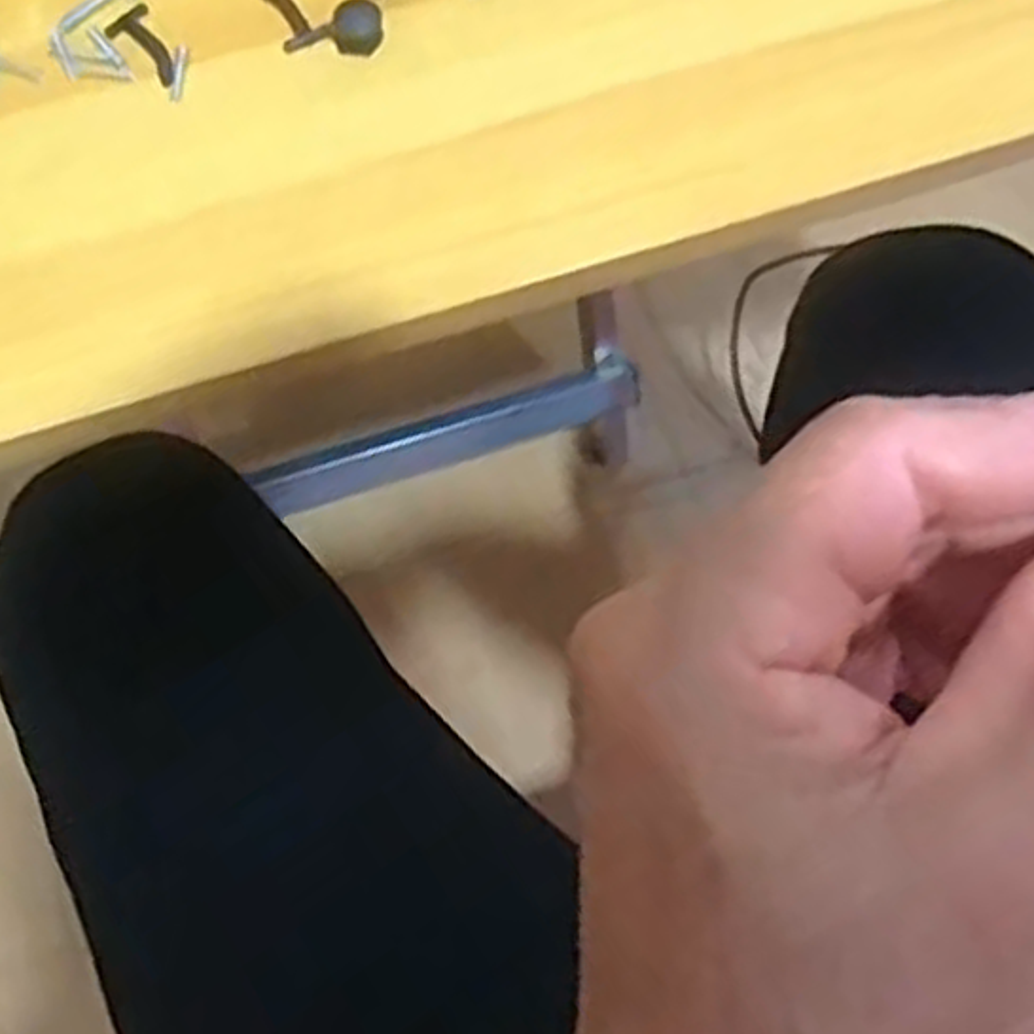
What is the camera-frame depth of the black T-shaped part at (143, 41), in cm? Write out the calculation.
Edge pixels: (120, 15), (176, 83)
Physical size across the view ≈ 2.4 cm
Size in the image = sqrt((176 - 120)^2 + (83 - 15)^2) = 88 px
Focal length ≈ 1220 px
Depth = focal length * physical size / size in the image = 1220 * 2.4 / 88 = 33.3 cm
